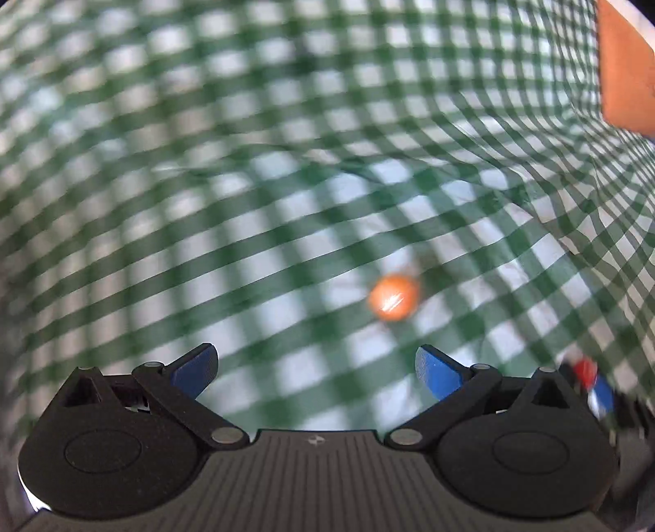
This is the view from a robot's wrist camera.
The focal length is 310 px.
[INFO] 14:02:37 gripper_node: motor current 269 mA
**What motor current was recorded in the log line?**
The log line recorded a motor current of 269 mA.

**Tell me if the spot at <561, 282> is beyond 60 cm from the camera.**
no

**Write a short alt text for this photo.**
A small round orange object lies on a green and white checked cloth in front of a black gripper.

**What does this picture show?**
It shows a wrist-camera style view of a black gripper with blue pads over a green and white gingham cloth with a small, shiny orange object on it.

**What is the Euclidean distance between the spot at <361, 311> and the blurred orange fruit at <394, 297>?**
Roughly 3.4 cm.

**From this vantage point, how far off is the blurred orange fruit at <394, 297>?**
Roughly 24.9 cm from the viewpoint.

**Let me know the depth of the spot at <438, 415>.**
About 6.7 cm.

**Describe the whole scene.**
A rumpled green and white checked cloth fills most of the view, with a small, shiny, round orange object resting on it. A black gripper with blue pads on its two fingers reaches in from the bottom edge. Part of a flat orange object shows in the top right corner, and something red and blue is blurred near the lower right.

